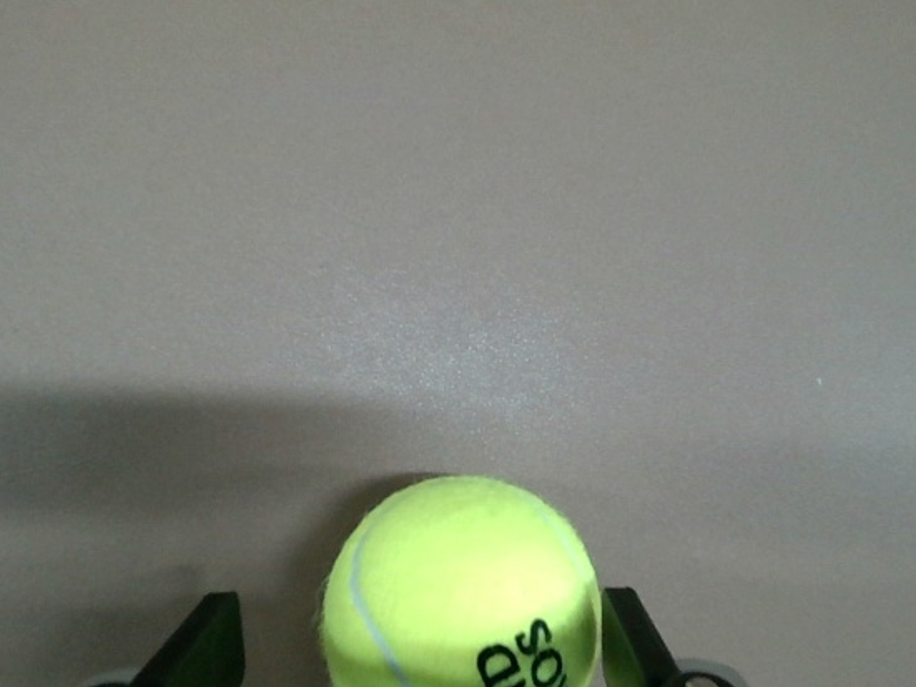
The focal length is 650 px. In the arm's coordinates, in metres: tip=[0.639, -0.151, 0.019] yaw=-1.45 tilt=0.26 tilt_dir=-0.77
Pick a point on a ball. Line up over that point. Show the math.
Ball: pixel (462, 636)
Spot straight below the gripper: (423, 622)
Gap right in the picture ≈ 0.003 m
Gap up in the picture ≈ 0.008 m, after correcting for the viewing angle (in raw pixels, the point is below the landing spot)
Picture right, in the arm's axes = (cos(yaw), sin(yaw)) = (cos(-1.45), sin(-1.45)) = (0.121, -0.993)
Picture up, in the arm's axes = (-sin(yaw), cos(yaw)) = (0.993, 0.121)
Move = gap right · picture right + gap up · picture up = 0.003 · (0.121, -0.993) + 0.008 · (0.993, 0.121) = (0.008, -0.002) m
New position = tip + move = (0.639, -0.151) + (0.008, -0.002) = (0.647, -0.153) m
Distance to move = √(0.008² + (-0.002)²) = 0.008 m
Lined up before the move (within 0.02 m)? 0.008 < 0.02, so yes
